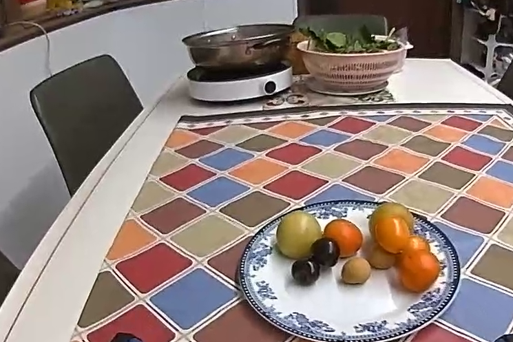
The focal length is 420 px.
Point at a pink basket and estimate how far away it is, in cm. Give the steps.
Pixel: (339, 72)
Edges: (306, 67), (399, 70)
Apparent size = sqrt((399 - 306)^2 + (70 - 67)^2) = 93 px
Physical size ≈ 20.6 cm
Depth = focal length * physical size / apparent size = 420 * 20.6 / 93 = 93.0 cm
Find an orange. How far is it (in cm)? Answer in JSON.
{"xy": [347, 237], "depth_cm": 42.7}
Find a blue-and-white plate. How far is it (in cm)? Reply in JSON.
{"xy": [328, 311], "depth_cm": 37.3}
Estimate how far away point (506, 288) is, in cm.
39.3
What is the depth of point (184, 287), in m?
0.411
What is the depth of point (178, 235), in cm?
49.0
